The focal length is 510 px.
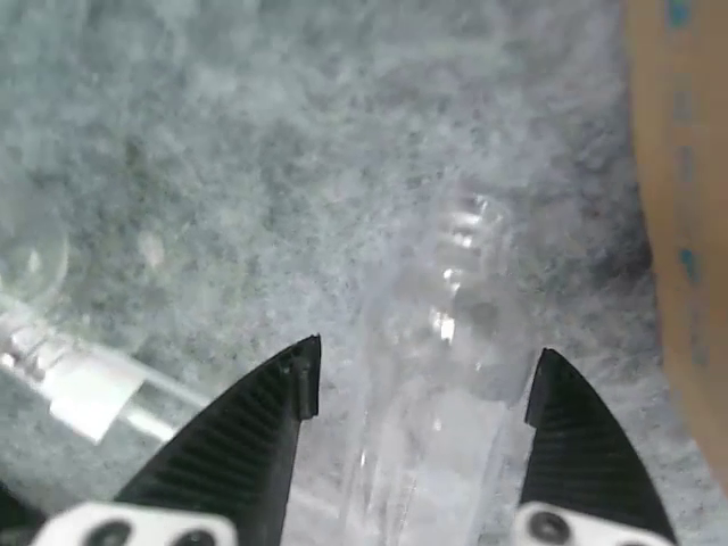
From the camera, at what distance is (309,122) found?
118mm

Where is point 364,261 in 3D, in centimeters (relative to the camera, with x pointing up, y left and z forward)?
(0.3, 0.3, 13.7)

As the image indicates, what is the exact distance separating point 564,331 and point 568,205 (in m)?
0.039

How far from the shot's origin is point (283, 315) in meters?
0.146

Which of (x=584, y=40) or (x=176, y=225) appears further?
(x=176, y=225)

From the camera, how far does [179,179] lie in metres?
0.126

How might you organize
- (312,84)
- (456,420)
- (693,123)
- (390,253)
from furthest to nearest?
(456,420) → (390,253) → (312,84) → (693,123)

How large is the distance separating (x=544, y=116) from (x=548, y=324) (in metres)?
0.059

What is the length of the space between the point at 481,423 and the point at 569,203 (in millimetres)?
75

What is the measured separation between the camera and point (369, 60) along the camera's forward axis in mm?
110

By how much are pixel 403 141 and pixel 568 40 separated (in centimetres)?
4.0

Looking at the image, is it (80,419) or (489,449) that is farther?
(489,449)

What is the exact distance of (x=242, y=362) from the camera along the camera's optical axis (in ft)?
0.507

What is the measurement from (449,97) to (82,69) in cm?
8.2

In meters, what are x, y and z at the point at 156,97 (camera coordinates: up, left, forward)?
(0.040, 0.049, 0.116)

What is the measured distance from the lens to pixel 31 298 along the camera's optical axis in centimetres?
14.4

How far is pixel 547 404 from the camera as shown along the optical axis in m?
0.108

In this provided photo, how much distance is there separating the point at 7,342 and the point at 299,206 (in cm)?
8.8

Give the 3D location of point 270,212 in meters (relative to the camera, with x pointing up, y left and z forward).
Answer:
(0.016, 0.027, 0.130)

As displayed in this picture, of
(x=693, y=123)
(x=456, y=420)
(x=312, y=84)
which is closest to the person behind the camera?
(x=693, y=123)

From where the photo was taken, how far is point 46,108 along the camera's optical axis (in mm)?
118

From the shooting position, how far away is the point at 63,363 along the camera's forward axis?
0.141m

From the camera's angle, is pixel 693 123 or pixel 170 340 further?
pixel 170 340
